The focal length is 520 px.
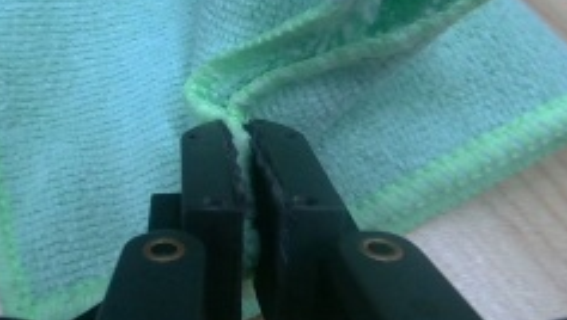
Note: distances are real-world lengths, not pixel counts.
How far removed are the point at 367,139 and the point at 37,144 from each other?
0.06 metres

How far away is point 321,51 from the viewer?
97 millimetres

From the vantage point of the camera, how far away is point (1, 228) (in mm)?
87

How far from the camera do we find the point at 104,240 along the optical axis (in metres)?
0.09

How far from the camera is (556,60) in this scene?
4.16 inches

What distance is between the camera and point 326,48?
97mm

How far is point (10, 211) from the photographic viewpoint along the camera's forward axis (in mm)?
88

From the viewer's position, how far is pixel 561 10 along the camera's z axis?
0.472ft

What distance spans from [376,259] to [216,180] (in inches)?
0.99

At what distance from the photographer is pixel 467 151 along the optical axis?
97 mm

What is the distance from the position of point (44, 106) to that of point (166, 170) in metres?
0.03

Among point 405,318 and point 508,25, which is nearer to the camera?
point 405,318

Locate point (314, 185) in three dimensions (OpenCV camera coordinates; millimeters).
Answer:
(4, 4, 77)

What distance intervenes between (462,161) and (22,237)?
0.08 m

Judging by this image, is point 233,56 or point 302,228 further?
point 233,56

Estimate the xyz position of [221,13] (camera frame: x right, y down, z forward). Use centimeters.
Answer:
(-1.2, -2.8, 9.9)

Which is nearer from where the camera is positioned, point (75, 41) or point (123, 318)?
point (123, 318)

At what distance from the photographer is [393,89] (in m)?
0.10

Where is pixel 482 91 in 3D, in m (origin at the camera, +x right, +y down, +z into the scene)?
(0.035, -0.012, 0.100)

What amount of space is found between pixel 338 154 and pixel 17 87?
0.06 metres

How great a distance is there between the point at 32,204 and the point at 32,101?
20 millimetres
